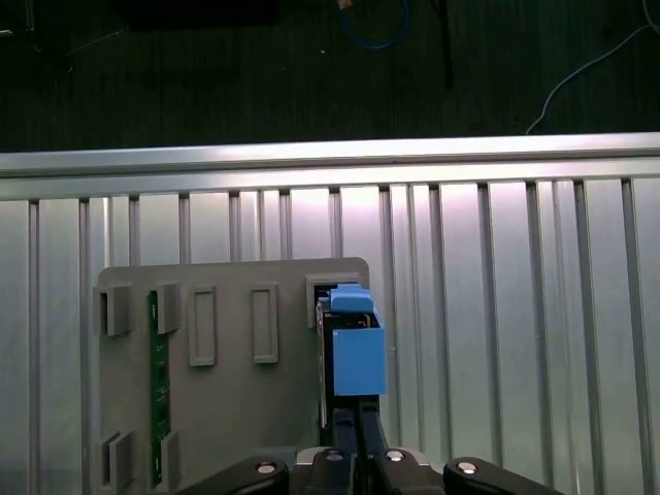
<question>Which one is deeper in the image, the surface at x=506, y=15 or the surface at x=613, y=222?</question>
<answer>the surface at x=506, y=15</answer>
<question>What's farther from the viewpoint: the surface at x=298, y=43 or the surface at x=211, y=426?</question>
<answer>the surface at x=298, y=43</answer>
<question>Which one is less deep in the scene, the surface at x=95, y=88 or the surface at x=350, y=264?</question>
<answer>the surface at x=350, y=264</answer>
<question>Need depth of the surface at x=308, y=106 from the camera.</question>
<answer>1149 mm</answer>
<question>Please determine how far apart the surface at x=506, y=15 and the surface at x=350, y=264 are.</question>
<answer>1245 mm</answer>
